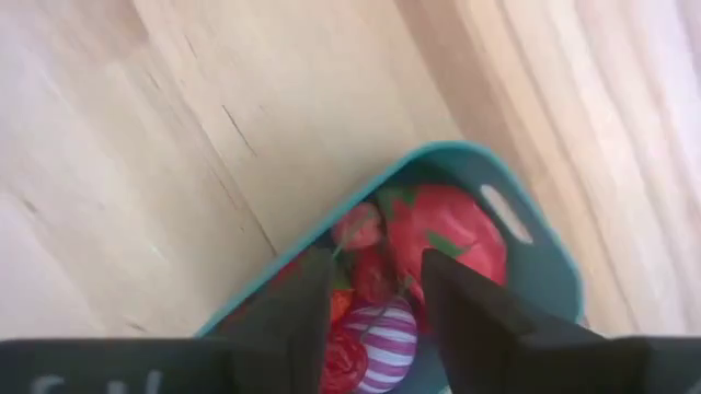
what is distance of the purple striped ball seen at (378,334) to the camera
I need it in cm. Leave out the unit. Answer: 14.4
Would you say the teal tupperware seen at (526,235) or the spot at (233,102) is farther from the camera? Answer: spot at (233,102)
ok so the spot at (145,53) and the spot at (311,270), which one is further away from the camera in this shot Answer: spot at (145,53)
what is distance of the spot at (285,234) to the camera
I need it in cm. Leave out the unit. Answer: 18.2
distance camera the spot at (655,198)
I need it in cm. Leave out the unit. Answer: 21.0
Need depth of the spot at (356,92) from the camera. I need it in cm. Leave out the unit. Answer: 17.7
